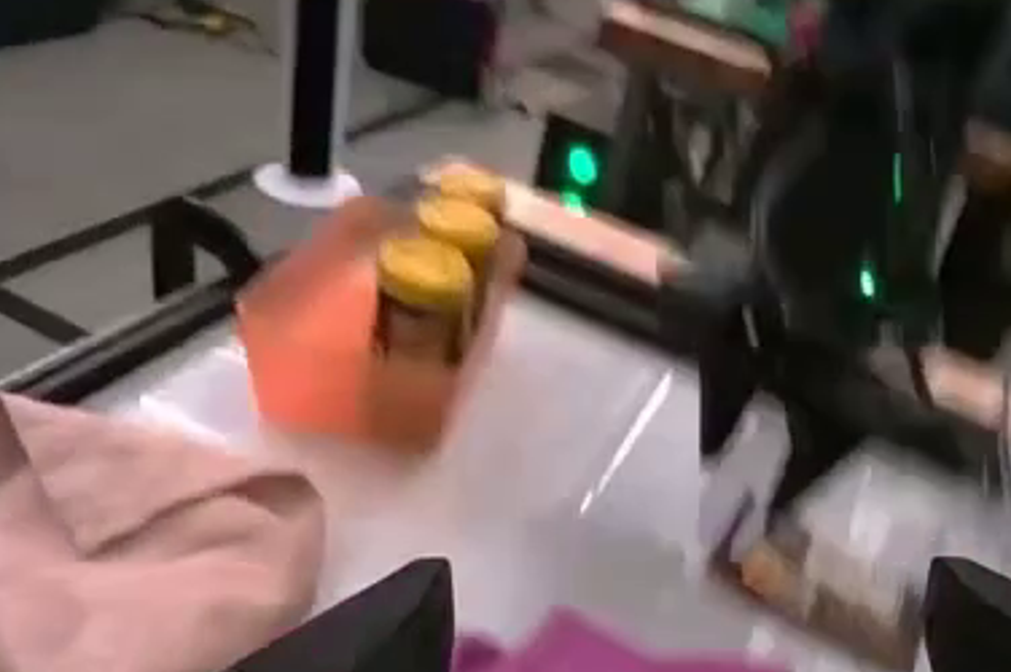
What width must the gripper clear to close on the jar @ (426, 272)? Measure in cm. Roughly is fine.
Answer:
Around 4 centimetres.
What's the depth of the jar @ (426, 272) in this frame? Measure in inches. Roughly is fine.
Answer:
Around 18 inches.
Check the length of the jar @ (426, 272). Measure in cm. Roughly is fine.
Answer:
Around 6 centimetres.
